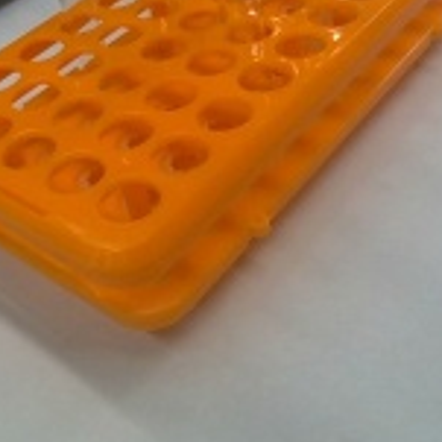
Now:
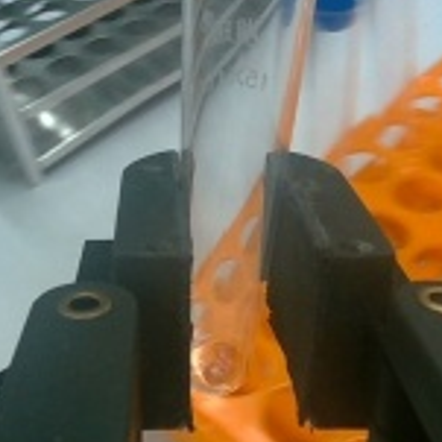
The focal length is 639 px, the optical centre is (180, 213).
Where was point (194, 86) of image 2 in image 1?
moved
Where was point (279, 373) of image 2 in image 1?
[20, 130]
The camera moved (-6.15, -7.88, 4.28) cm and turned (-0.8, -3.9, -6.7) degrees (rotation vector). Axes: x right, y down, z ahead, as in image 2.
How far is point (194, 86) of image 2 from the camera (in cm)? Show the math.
Same point in image 1: it moved, so can't triangulate
Depth: about 7.7 cm
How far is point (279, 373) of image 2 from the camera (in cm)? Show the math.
Same point in image 1: (20, 130)
Lens distortion: small
With the camera's turn undone = (20, 130) rotated by (0.8, 3.9, 6.7) degrees = (76, 107)
Parallax in y = 107 - 373 = -266 px
Pixels from centre = 107 - 213 = -106 px
Depth = (focal length * move down - pixels from centre * move ahead) / parallax = (639 * (-7.88) - (-106) * 4.28) / (-266) = (-5035.32 - (-453.68)) / (-266) = -4581.64 / (-266) = 17.2 cm
